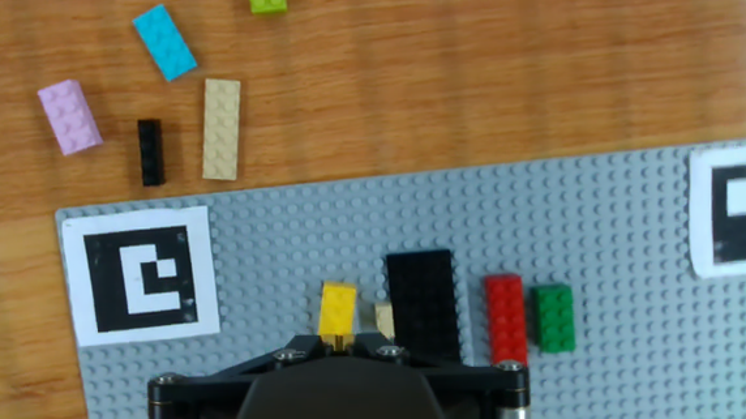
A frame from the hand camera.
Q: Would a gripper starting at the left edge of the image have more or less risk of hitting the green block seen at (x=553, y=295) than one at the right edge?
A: less
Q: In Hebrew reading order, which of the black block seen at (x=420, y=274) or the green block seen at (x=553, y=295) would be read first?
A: the green block
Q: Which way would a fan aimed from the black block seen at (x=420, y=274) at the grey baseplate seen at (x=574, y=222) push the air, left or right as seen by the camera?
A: right
